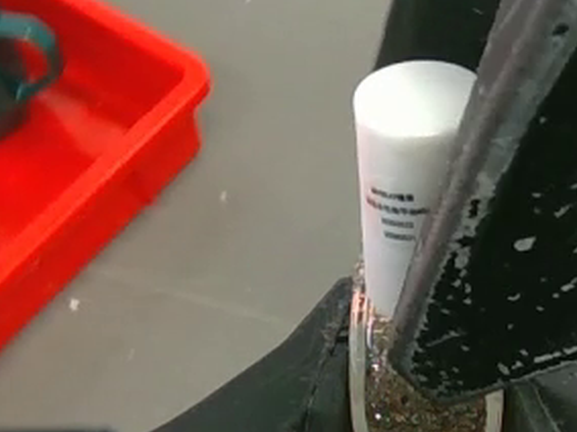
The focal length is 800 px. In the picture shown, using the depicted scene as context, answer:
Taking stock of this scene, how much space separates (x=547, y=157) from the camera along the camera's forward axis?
0.066 meters

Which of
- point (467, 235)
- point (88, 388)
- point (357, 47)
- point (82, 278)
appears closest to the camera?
point (467, 235)

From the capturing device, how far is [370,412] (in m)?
0.103

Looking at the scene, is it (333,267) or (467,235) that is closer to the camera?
(467,235)

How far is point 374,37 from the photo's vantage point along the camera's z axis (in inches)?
23.96

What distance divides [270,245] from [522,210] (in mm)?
455

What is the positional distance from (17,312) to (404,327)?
1.452ft

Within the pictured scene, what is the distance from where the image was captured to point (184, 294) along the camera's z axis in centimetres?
51.3

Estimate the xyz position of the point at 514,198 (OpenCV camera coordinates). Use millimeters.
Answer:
(20, -2, 69)

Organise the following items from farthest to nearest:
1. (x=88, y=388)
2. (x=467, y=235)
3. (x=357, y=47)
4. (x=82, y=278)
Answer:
(x=357, y=47), (x=82, y=278), (x=88, y=388), (x=467, y=235)

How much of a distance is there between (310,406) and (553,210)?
3.6 centimetres

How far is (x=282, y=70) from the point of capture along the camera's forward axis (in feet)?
1.972

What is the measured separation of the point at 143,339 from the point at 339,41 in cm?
26.5

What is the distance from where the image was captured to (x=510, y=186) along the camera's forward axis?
0.225 feet

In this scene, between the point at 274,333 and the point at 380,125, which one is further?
the point at 274,333

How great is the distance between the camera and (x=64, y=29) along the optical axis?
1.879 feet

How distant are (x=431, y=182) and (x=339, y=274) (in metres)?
0.422

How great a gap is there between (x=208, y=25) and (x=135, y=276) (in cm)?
21.7

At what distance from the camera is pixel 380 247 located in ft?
0.320

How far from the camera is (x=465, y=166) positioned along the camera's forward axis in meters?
0.071

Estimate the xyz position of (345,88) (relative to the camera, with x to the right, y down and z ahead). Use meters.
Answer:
(0.043, -0.094, 0.585)

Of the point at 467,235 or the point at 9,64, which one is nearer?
the point at 467,235

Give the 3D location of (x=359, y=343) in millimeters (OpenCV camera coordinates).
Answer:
(10, 17, 107)
